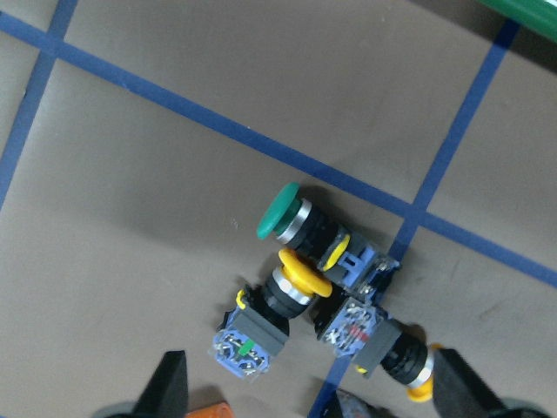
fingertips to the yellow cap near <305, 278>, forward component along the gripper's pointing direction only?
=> 2.5 inches
